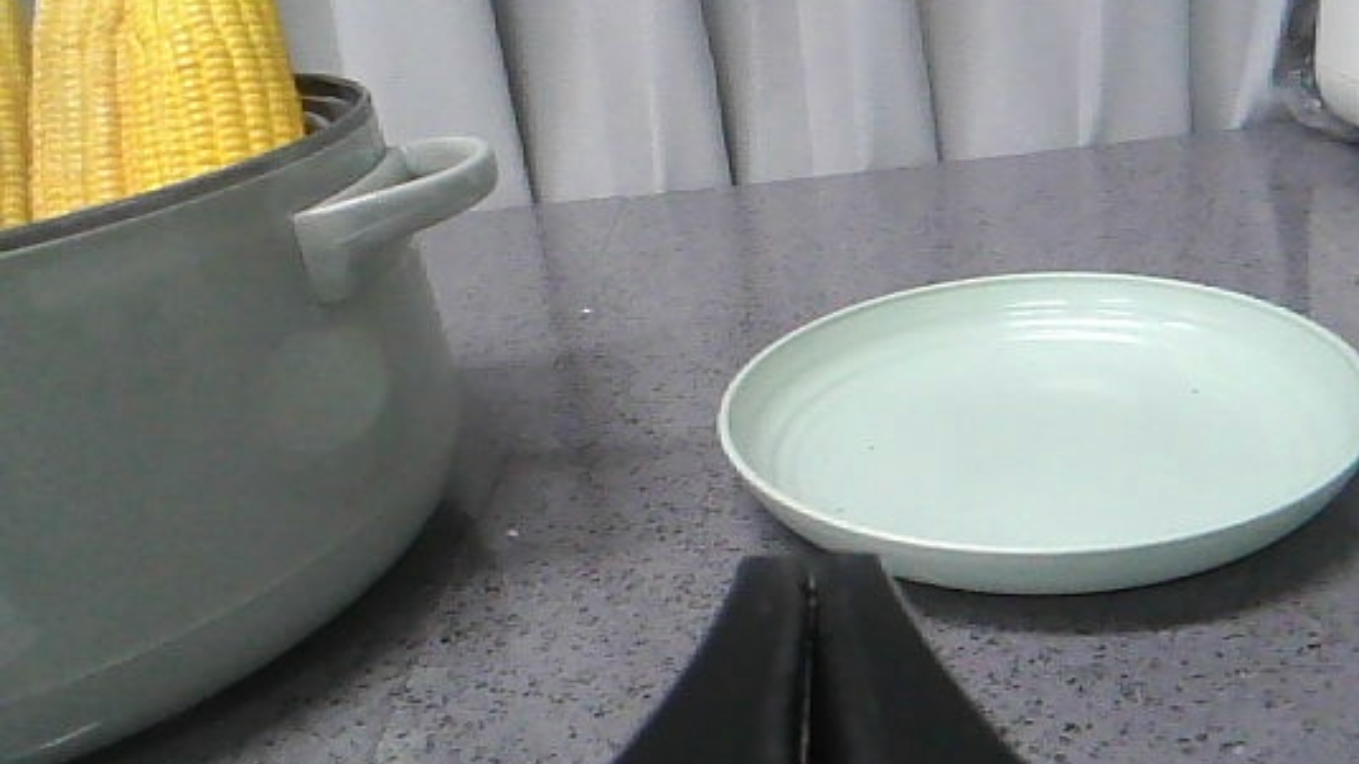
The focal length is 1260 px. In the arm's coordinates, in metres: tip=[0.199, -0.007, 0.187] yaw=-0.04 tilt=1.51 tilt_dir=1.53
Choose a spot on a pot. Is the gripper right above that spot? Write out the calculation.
Pot: pixel (229, 387)
Spot straight below the gripper: below the image
Error right in the image ≈ -0.139 m
Error up in the image ≈ 0.170 m
Image right, in the arm's axes = (cos(yaw), sin(yaw)) = (cos(-0.04), sin(-0.04)) = (0.999, -0.040)
Image up, in the arm's axes = (-sin(yaw), cos(yaw)) = (0.040, 0.999)
Move = error right × image right + error up × image up = -0.139 × (0.999, -0.040) + 0.170 × (0.040, 0.999) = (-0.132, 0.175) m
Goal = tip + move = (0.199, -0.007) + (-0.132, 0.175) = (0.067, 0.168) m
Length of the move = √((-0.132)² + 0.175²) = 0.219 m
Lined up (within 0.02 m)? 0.219 ≥ 0.02, so no
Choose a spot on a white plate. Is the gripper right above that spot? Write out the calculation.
White plate: pixel (1057, 430)
Spot straight below the gripper: below the image
Error right in the image ≈ 0.071 m
Error up in the image ≈ 0.265 m
Image right, in the arm's axes = (cos(yaw), sin(yaw)) = (cos(-0.04), sin(-0.04)) = (0.999, -0.040)
Image up, in the arm's axes = (-sin(yaw), cos(yaw)) = (0.040, 0.999)
Move = error right × image right + error up × image up = 0.071 × (0.999, -0.040) + 0.265 × (0.040, 0.999) = (0.082, 0.262) m
Goal = tip + move = (0.199, -0.007) + (0.082, 0.262) = (0.281, 0.255) m
Length of the move = √(0.082² + 0.262²) = 0.275 m
Lined up (within 0.02 m)? 0.275 ≥ 0.02, so no
